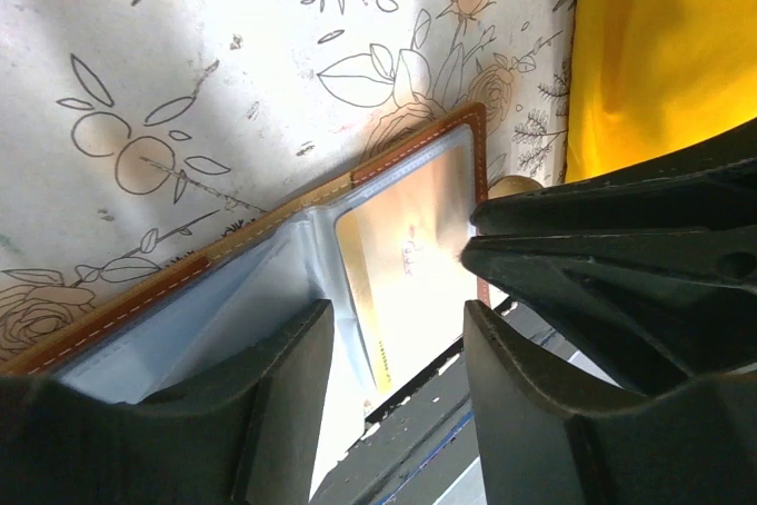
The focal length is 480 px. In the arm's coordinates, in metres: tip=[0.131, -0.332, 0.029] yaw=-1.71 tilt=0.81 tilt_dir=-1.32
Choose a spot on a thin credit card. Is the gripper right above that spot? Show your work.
Thin credit card: at (405, 231)
Spot straight below the gripper: (362, 278)
Gap right in the image: about 0.019 m
Gap up in the image: about 0.010 m
Image right, in the arm's axes = (cos(yaw), sin(yaw)) = (cos(-1.71), sin(-1.71)) = (-0.139, -0.990)
Image up, in the arm's axes = (-sin(yaw), cos(yaw)) = (0.990, -0.139)
Move = gap right * image right + gap up * image up = 0.019 * (-0.139, -0.990) + 0.010 * (0.990, -0.139) = (0.007, -0.020) m
New position = tip + move = (0.131, -0.332) + (0.007, -0.020) = (0.138, -0.352) m
Length of the move = sqrt(0.007^2 + (-0.020)^2) = 0.021 m
Lined up (within 0.02 m)? 0.021 >= 0.02, so no
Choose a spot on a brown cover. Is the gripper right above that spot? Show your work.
Brown cover: at (55, 349)
Spot straight below the gripper: (362, 278)
Gap right in the image: about -0.082 m
Gap up in the image: about 0.023 m (as if seen from straight overhead; perspective puts the point's pixel below the landing spot)
Image right, in the arm's axes = (cos(yaw), sin(yaw)) = (cos(-1.71), sin(-1.71)) = (-0.139, -0.990)
Image up, in the arm's axes = (-sin(yaw), cos(yaw)) = (0.990, -0.139)
Move = gap right * image right + gap up * image up = -0.082 * (-0.139, -0.990) + 0.023 * (0.990, -0.139) = (0.034, 0.078) m
New position = tip + move = (0.131, -0.332) + (0.034, 0.078) = (0.165, -0.254) m
Length of the move = sqrt(0.034^2 + 0.078^2) = 0.085 m
Lined up (within 0.02 m)? 0.085 >= 0.02, so no
